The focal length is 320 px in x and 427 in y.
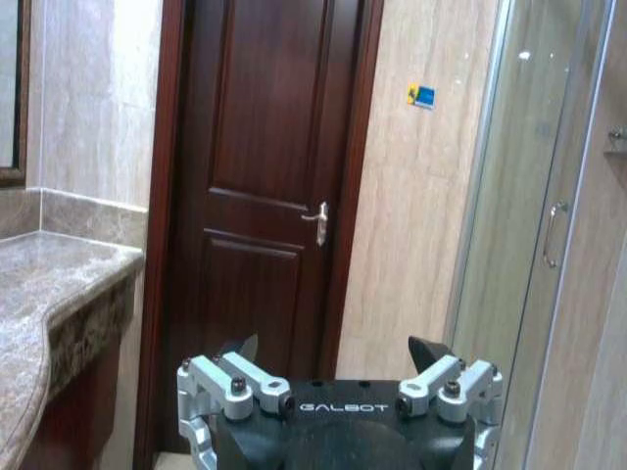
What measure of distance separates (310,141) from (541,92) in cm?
88.2

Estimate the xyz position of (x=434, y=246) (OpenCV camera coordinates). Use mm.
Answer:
(511, 23, 1422)

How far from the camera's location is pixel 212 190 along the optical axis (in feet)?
4.43

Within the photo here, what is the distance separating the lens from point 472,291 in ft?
4.55

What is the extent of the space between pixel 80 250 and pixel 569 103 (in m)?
1.67

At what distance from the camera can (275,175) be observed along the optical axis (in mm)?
1384

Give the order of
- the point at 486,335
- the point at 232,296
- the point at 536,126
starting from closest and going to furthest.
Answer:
the point at 536,126 < the point at 486,335 < the point at 232,296

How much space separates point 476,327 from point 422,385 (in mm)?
1349

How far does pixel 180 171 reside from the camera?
1.32 m

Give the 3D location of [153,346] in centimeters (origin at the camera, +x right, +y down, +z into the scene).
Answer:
(-66.7, 32.1, 126.7)

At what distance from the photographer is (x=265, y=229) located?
139.8 centimetres

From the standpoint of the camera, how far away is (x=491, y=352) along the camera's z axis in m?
1.22

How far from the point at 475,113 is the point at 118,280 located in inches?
57.84

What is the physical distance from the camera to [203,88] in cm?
130.6

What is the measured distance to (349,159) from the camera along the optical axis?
1.32 metres

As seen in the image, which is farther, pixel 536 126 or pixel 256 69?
pixel 256 69

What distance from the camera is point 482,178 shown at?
1.39m

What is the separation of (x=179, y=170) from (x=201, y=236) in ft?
0.72

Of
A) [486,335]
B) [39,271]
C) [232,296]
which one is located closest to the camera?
[39,271]

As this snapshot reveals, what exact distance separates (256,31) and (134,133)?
0.57 meters

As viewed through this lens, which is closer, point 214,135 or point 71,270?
point 71,270

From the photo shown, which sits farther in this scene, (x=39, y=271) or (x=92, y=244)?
(x=92, y=244)

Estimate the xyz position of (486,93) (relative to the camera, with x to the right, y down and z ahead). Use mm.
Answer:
(722, -475, 1379)
